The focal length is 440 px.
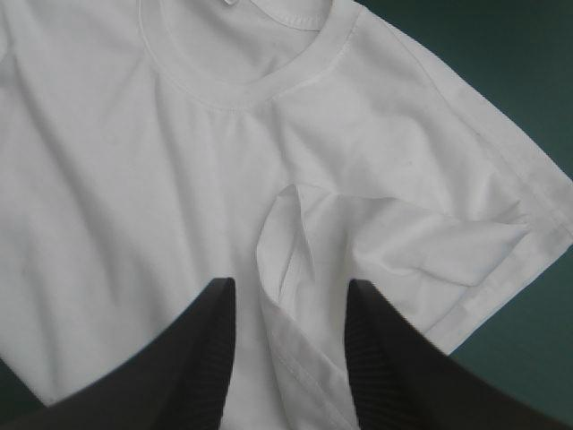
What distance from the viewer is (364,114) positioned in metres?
0.309

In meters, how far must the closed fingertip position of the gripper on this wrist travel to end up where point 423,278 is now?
0.150

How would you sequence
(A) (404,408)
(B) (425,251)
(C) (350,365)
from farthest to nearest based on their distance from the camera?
(B) (425,251)
(C) (350,365)
(A) (404,408)

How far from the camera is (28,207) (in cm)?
30.1

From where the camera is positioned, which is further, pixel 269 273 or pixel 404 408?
pixel 269 273

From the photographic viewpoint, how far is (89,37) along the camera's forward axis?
0.337 metres

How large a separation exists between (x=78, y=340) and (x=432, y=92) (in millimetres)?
284

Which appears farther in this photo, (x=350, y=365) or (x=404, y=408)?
(x=350, y=365)

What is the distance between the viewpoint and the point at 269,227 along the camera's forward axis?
0.950 ft

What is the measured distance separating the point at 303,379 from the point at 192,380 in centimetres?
19.3

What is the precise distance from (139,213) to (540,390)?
0.270m

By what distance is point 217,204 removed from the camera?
29.7cm

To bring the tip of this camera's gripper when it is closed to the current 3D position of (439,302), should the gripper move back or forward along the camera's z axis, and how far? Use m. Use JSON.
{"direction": "forward", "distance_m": 0.127}

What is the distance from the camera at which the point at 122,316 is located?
0.279 m

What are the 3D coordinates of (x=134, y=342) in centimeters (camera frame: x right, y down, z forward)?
(-9.3, 9.1, 27.5)

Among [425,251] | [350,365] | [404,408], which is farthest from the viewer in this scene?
[425,251]

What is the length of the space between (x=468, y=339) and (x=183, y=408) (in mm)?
245

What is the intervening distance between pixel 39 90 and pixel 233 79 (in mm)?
141

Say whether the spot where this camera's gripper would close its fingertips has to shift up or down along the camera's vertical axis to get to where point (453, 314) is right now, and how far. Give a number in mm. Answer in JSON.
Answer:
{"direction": "down", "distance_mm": 41}

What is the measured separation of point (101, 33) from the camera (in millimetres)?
338

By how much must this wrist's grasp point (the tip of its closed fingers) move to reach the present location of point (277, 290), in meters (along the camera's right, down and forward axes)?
(-0.007, 0.029, 0.157)

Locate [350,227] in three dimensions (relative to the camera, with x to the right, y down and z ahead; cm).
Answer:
(4.1, 2.1, 28.1)

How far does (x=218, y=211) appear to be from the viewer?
11.63 inches

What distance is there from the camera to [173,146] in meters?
0.310

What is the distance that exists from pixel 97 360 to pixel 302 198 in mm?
162

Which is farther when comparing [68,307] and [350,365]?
[68,307]

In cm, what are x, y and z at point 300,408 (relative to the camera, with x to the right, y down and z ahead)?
(0.8, 12.2, 25.3)
